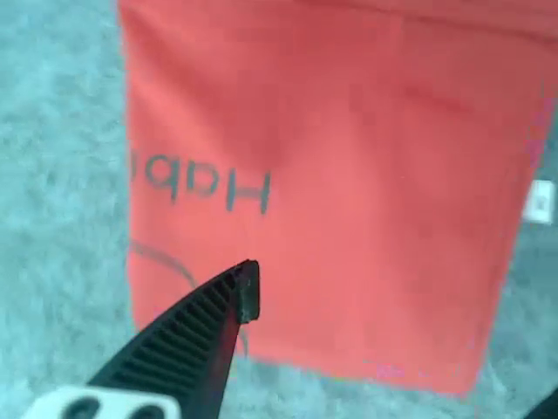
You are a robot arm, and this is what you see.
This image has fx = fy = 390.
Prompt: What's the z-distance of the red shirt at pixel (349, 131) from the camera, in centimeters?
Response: 16

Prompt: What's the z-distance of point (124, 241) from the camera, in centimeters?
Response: 19

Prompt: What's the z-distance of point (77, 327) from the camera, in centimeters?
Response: 20

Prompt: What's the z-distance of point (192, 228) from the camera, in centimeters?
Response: 18

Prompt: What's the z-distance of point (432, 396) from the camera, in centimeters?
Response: 19

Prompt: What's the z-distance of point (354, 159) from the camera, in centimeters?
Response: 16

